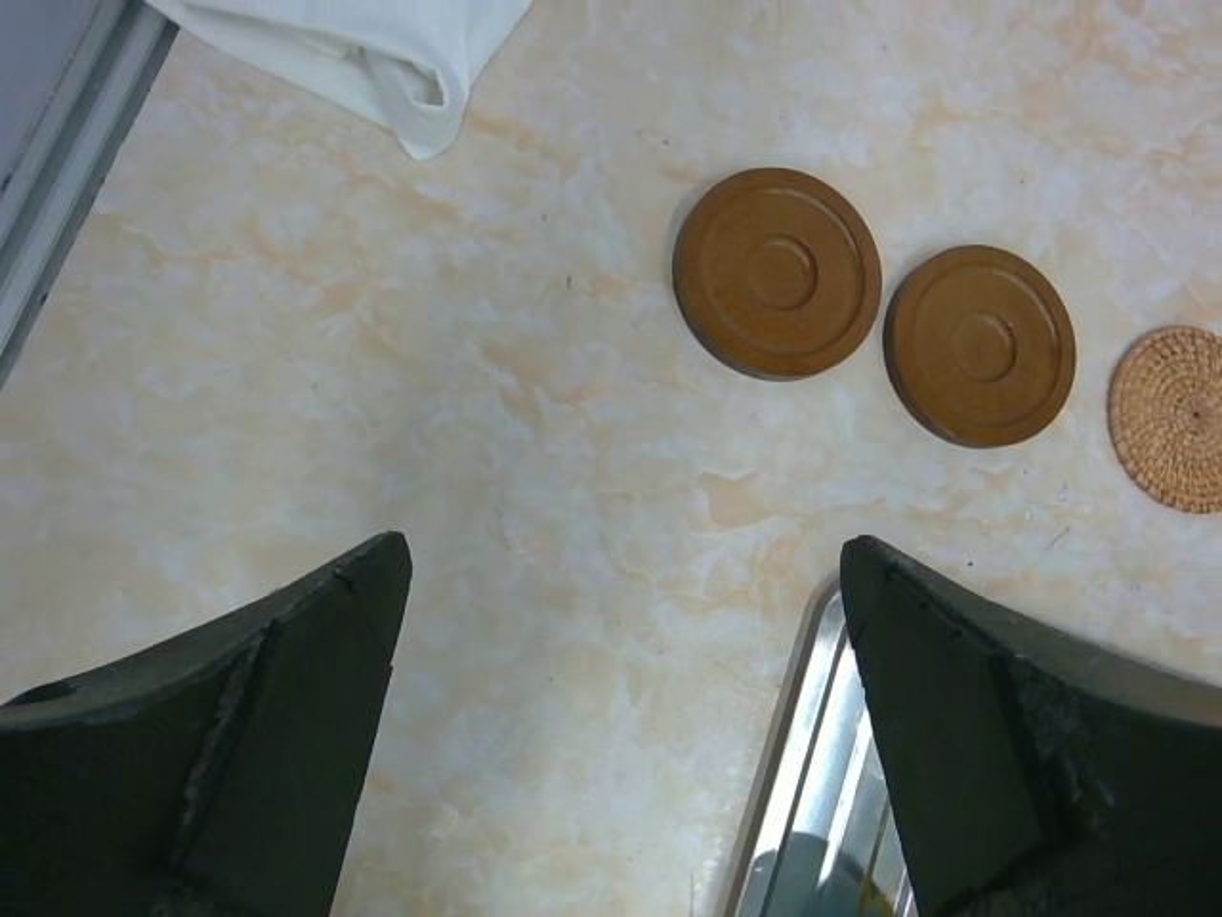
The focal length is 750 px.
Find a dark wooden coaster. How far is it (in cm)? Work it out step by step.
Pixel: (778, 276)
Edge pixels: (777, 169), (777, 379)
Size in pixels = 379 - 169 = 210 px
Real size ≈ 10.9 cm
Depth = focal length × real size / size in pixels = 750 × 10.9 / 210 = 38.9 cm
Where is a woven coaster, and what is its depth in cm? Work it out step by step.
Pixel: (1165, 400)
Edge pixels: (1165, 329), (1165, 503)
Size in pixels = 503 - 329 = 174 px
Real size ≈ 10.0 cm
Depth = focal length × real size / size in pixels = 750 × 10.0 / 174 = 43.1 cm
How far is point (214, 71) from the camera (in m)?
0.35
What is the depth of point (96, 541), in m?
0.32
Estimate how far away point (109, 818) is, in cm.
6.5
